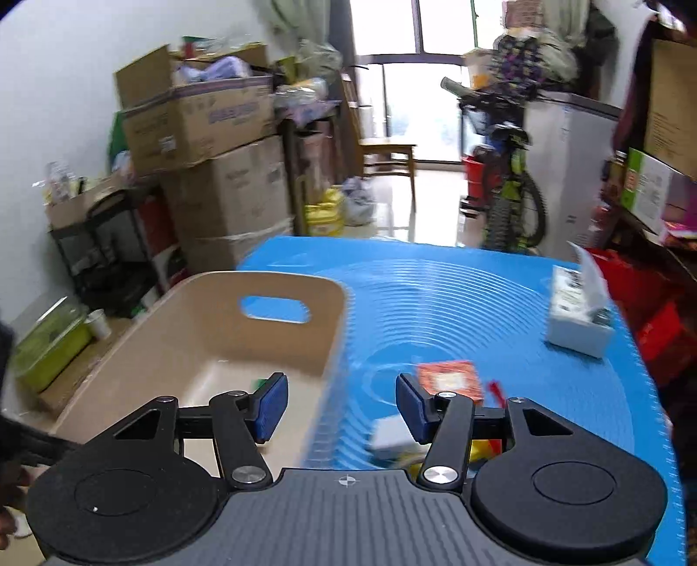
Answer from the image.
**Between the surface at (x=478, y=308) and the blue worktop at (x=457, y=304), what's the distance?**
32 mm

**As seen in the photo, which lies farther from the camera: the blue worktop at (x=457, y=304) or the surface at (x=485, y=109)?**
the surface at (x=485, y=109)

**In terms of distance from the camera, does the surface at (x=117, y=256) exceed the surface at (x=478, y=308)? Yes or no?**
yes

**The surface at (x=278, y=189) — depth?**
1150 mm

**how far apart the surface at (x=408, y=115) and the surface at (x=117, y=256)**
2712 mm

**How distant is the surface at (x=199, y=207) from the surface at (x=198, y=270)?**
260 mm

